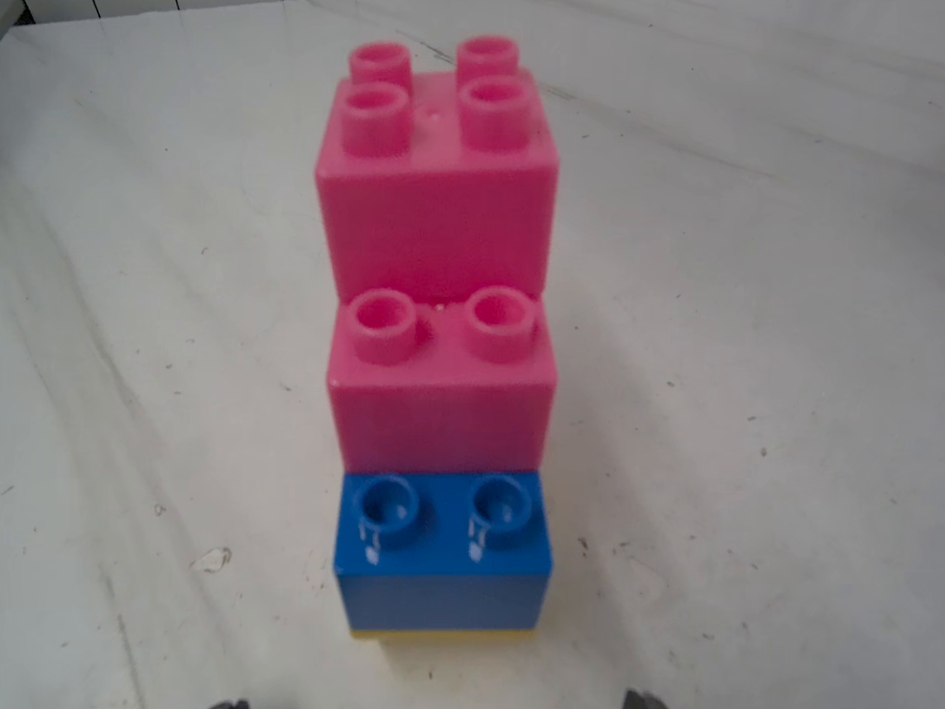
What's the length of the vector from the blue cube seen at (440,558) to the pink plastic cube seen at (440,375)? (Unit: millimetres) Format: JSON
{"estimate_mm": 25}
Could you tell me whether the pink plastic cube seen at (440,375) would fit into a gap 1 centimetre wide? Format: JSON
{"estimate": false}
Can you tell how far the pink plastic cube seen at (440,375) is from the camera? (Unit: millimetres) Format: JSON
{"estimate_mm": 76}
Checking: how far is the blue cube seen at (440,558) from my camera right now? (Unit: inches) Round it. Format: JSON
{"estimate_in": 3}
